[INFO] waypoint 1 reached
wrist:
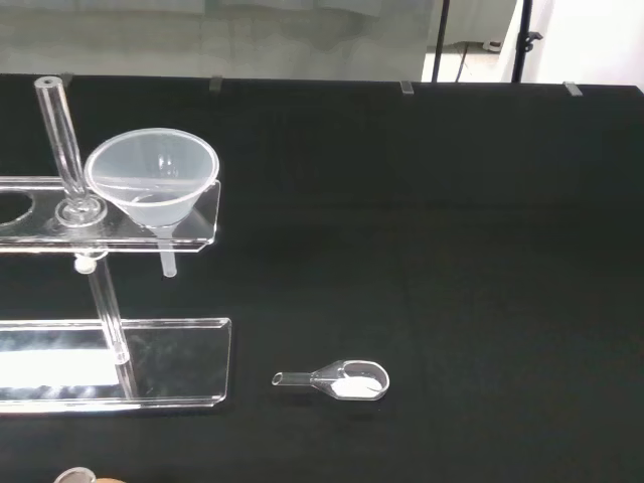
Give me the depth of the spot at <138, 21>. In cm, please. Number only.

128.7

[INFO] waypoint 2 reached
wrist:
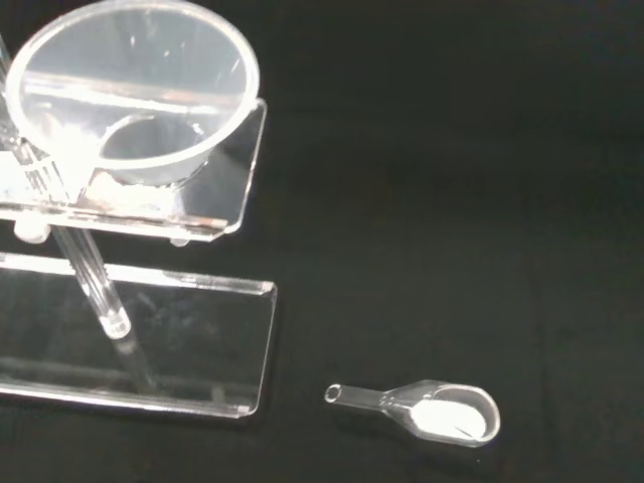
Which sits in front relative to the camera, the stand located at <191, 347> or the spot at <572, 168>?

stand located at <191, 347>

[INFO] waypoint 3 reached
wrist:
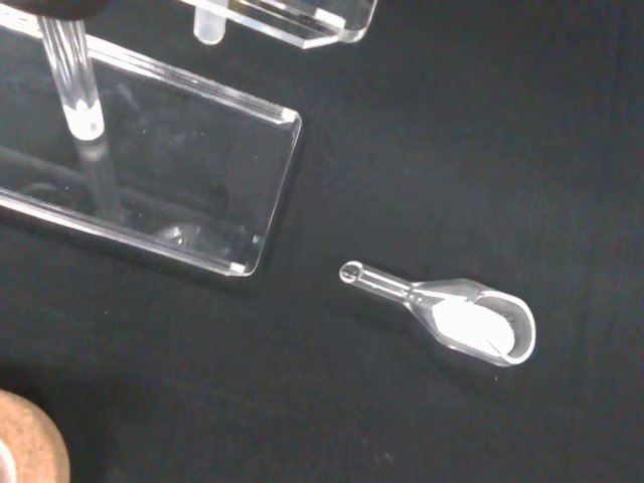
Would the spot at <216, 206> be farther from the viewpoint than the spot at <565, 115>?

no

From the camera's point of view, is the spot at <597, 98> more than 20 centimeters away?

yes

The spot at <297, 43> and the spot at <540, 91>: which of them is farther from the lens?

spot at <540, 91>

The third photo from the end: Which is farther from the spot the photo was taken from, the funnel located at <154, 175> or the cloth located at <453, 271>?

cloth

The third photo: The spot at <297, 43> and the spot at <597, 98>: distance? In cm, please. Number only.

31.1

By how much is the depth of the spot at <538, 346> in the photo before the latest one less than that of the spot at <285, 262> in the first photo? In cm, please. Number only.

26.7

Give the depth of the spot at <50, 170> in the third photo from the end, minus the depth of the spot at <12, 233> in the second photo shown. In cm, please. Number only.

33.7

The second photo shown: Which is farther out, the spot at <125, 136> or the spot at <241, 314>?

spot at <241, 314>

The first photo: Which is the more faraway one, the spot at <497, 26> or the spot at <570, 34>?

spot at <497, 26>

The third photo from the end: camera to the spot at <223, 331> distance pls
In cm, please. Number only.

61.1

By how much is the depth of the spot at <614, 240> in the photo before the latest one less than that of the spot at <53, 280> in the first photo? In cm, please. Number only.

17.0

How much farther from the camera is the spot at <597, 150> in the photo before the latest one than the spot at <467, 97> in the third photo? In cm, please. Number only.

16.3

